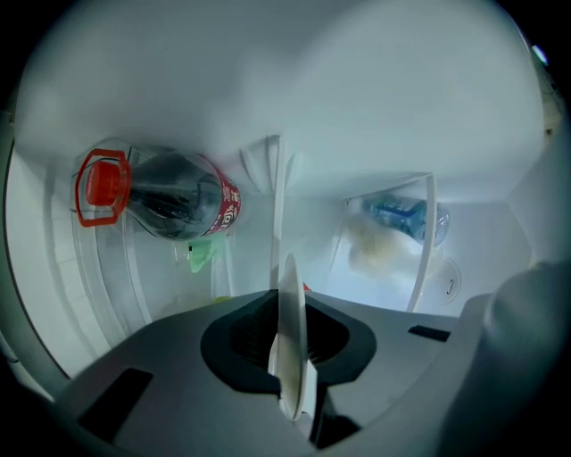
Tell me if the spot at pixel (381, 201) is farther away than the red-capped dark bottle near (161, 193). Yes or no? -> yes
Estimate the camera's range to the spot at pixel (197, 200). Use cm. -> 12.3 centimeters
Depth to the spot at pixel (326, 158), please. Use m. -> 0.147 meters
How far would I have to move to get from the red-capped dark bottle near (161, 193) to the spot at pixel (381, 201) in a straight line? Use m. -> 0.333 meters
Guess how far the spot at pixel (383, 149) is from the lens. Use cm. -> 10.6 centimeters
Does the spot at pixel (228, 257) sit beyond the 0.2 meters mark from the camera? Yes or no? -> yes
